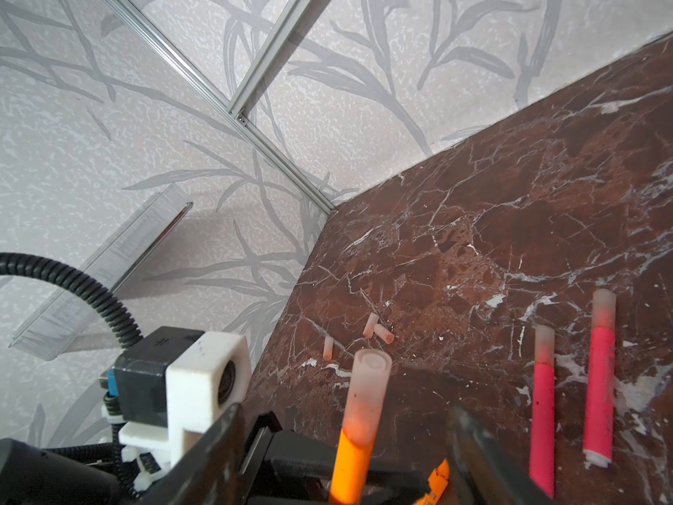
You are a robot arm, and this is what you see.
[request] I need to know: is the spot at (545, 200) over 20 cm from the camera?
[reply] Yes.
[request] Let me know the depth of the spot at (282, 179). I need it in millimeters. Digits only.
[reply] 907
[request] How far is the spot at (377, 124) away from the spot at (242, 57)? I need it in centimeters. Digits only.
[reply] 35.6
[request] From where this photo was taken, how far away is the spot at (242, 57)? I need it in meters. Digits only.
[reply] 0.689
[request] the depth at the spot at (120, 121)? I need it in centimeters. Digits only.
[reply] 66.6
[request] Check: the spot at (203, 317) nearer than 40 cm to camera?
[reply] No.
